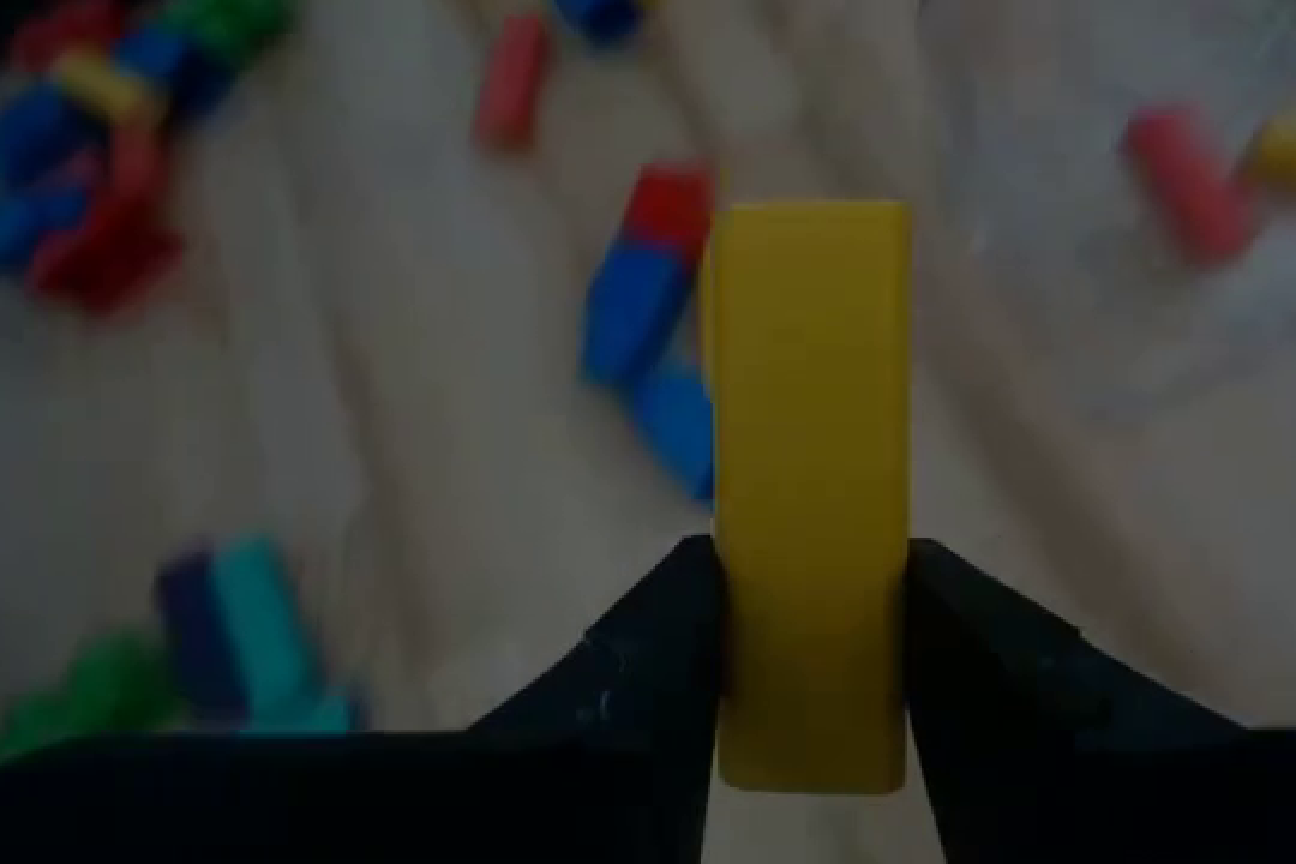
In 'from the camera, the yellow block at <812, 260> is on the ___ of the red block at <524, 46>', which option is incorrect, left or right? left
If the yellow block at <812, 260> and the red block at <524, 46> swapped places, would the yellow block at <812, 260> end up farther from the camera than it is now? yes
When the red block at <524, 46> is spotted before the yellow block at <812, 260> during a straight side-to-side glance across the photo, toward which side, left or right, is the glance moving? right
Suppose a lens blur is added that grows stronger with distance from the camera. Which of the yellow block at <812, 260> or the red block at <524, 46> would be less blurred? the yellow block
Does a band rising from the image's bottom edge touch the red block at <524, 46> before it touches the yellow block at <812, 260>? no
